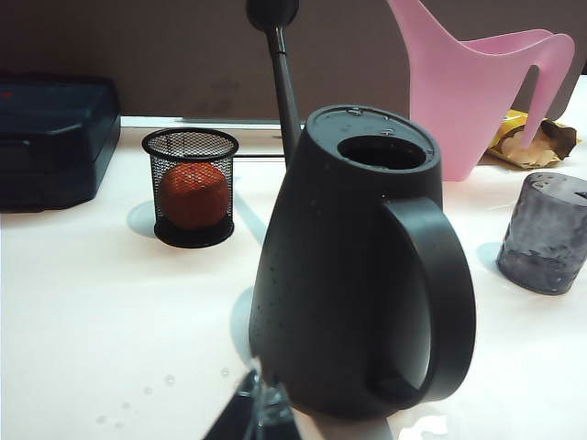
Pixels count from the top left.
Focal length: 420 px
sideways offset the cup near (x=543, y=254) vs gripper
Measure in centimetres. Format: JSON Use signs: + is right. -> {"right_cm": 23.3}
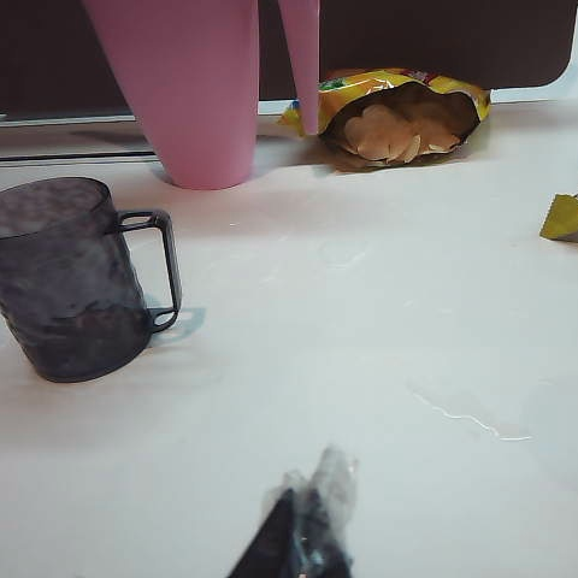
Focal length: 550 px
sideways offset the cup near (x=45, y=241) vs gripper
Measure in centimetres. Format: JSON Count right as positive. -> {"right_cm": -14.8}
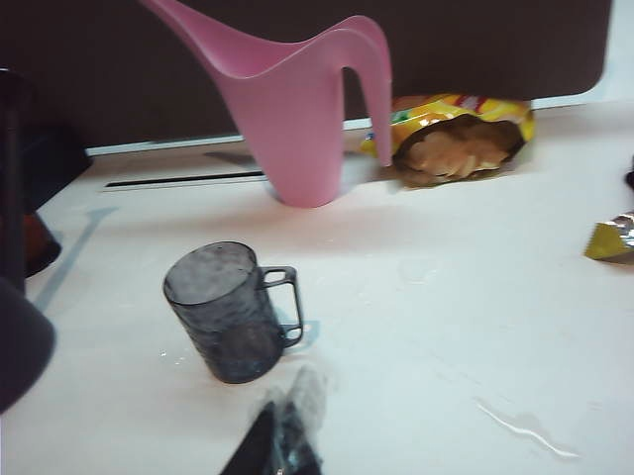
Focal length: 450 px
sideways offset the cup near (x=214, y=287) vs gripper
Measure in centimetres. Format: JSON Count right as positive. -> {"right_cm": -8.5}
